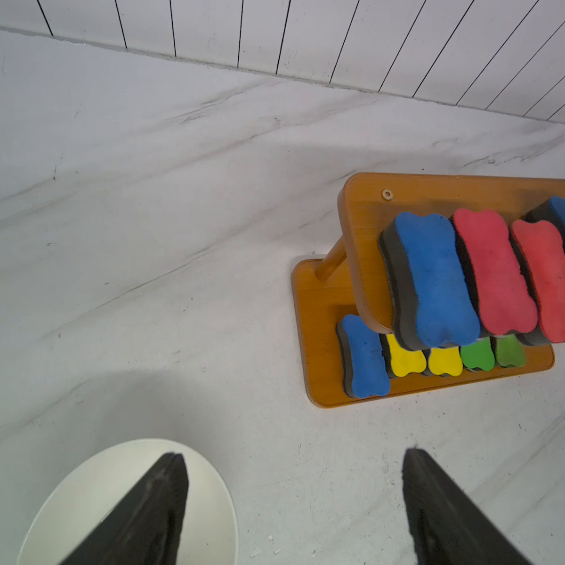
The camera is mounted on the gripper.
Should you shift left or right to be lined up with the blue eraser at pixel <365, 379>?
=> right
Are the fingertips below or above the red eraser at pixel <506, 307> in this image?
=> below
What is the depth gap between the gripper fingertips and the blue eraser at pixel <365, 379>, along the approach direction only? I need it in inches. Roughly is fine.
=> 6
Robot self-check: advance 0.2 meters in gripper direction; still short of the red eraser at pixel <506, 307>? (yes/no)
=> no
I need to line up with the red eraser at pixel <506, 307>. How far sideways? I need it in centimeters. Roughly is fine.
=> 12 right
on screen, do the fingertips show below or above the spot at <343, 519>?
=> above
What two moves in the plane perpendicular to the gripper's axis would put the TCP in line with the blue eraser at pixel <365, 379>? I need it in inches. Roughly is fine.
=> 3 right, 4 down
